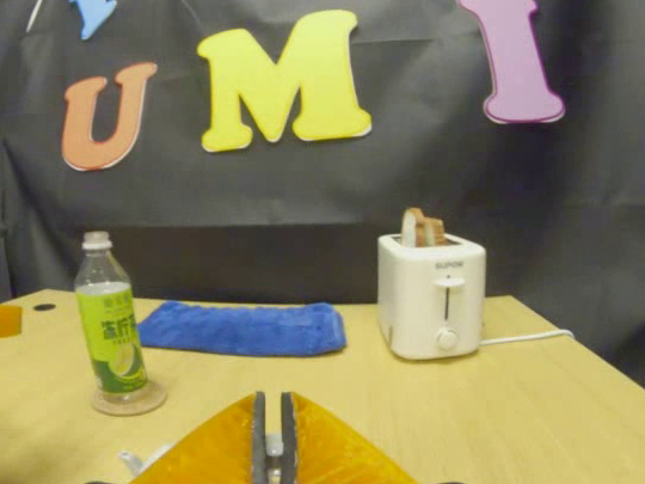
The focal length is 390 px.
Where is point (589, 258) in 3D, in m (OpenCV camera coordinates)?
(0.499, 0.040, 0.578)

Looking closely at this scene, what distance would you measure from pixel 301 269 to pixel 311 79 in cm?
42.6

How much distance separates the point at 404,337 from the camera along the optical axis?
0.473 meters

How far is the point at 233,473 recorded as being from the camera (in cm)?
8.5

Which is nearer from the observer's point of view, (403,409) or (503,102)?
(403,409)

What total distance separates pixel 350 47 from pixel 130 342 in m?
0.692

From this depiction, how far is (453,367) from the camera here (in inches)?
17.32

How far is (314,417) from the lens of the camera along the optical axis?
12.4 centimetres

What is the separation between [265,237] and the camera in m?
0.727

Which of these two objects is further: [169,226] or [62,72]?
[62,72]

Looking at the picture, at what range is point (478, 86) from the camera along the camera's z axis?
1.935ft

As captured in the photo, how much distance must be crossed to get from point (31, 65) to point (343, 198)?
1.198 metres

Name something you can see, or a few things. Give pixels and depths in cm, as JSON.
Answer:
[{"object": "wooden table", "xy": [491, 410], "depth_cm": 32.4}]

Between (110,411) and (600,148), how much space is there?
2.813 feet

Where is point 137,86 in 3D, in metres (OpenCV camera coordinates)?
(-0.452, -0.441, 0.793)

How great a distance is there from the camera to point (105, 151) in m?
0.814

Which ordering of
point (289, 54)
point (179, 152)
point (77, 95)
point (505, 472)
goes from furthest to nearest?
point (77, 95) → point (179, 152) → point (289, 54) → point (505, 472)

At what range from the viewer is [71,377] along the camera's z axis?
0.385 metres
